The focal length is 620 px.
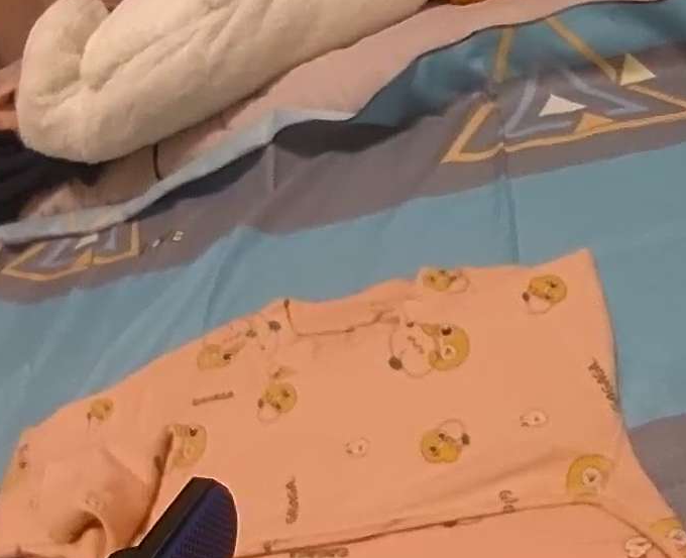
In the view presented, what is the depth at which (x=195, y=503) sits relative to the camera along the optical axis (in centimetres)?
10.4

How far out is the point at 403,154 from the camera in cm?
57.4

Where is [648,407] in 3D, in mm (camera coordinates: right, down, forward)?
(148, 63, 274)

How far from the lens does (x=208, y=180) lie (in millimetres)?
682

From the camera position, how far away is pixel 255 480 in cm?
34.1

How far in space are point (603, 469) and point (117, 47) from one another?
63.7 cm

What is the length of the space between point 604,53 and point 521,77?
0.086m

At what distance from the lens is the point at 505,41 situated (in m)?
0.553

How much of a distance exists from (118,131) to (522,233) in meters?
0.484

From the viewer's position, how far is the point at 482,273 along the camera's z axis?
1.281 ft

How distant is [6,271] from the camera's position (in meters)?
0.730

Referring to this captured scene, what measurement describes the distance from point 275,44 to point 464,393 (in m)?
0.480

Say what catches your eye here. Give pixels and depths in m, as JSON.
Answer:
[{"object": "white plush goose", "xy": [246, 20], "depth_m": 0.633}]

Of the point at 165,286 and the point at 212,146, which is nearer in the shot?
the point at 165,286

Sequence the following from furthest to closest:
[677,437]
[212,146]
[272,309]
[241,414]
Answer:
[212,146] > [272,309] > [241,414] > [677,437]

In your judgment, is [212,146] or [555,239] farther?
[212,146]

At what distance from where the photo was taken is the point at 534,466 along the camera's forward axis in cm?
27.4

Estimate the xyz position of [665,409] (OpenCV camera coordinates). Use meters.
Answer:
(0.155, 0.064, 0.269)
